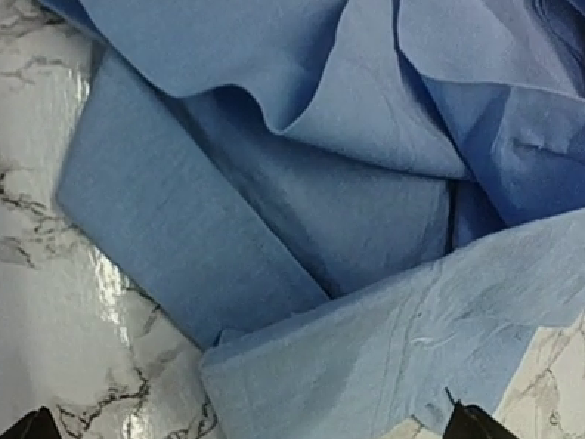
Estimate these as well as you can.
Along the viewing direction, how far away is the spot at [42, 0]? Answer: 5.0 inches
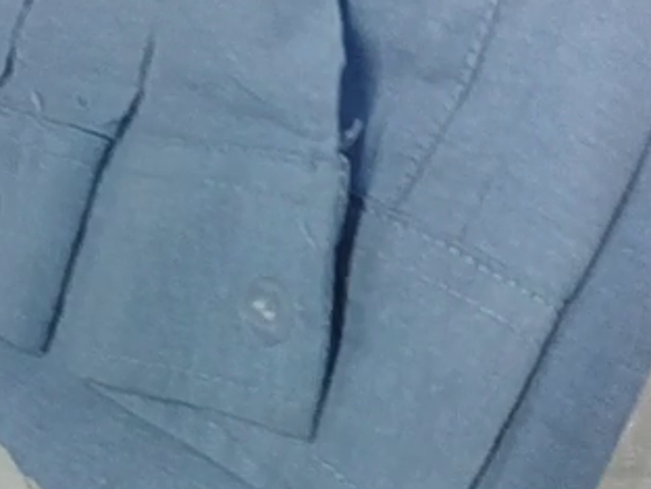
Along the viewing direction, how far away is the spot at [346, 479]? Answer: 5.1 inches
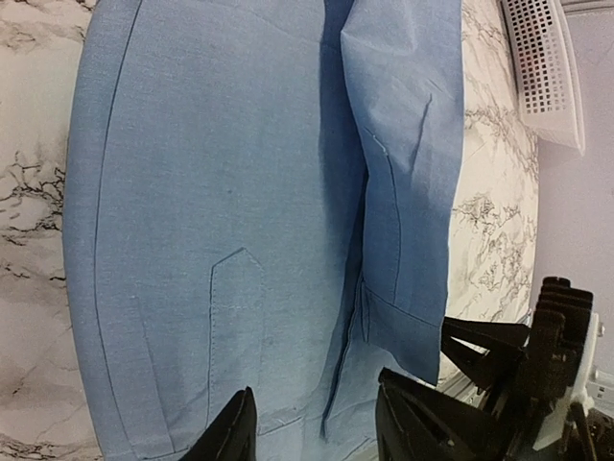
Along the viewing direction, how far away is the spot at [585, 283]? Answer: 20.4 inches
